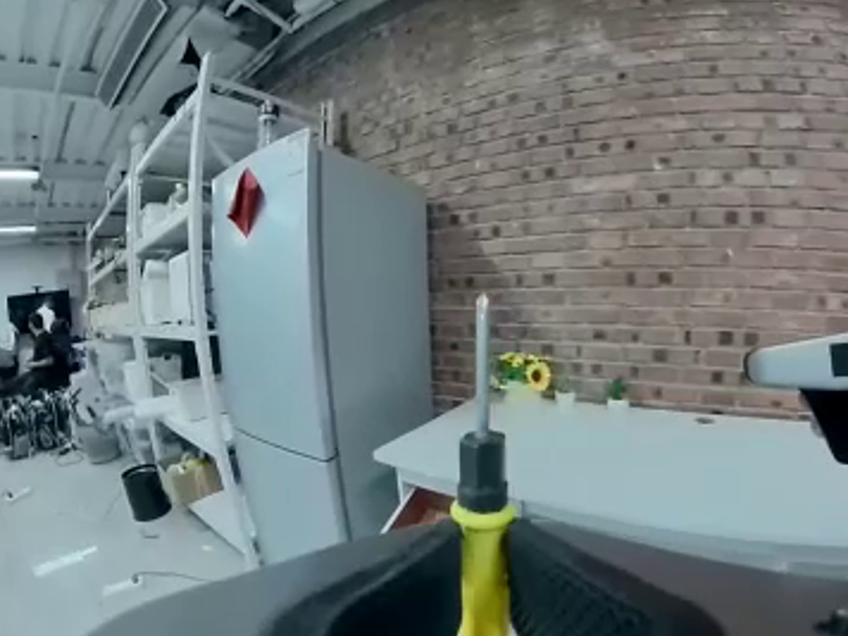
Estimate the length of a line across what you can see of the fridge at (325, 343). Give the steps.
True span ≈ 69.5 cm
Endpoints: (221, 347), (430, 341)
Apparent span = √((430 - 221)² + (347 - 341)²) = 209 px
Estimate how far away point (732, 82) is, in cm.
78.8
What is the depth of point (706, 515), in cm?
52.0
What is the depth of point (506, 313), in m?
1.233
